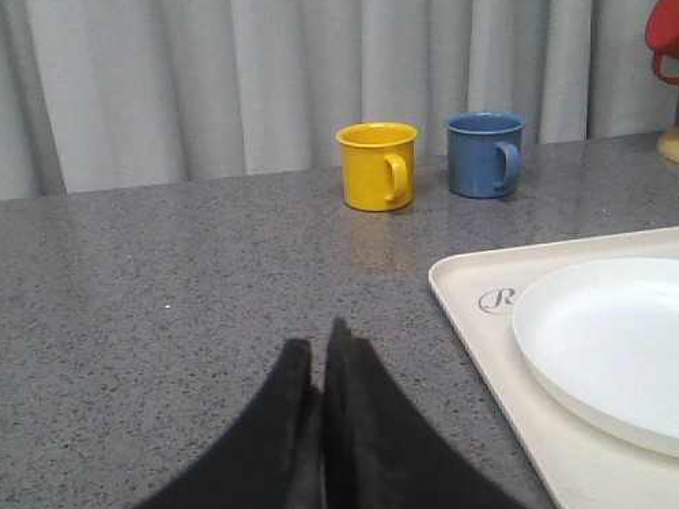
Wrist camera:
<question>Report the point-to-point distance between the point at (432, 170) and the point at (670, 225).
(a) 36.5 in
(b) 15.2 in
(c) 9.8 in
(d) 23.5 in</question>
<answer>c</answer>
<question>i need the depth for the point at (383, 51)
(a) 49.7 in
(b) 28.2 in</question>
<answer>b</answer>
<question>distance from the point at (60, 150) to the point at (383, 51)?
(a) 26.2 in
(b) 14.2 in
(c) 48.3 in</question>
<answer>b</answer>
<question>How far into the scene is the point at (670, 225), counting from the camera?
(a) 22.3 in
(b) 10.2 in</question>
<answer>a</answer>
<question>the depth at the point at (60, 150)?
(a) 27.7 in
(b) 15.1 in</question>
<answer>a</answer>
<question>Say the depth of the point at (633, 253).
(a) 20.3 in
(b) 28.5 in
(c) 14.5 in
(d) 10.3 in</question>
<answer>a</answer>
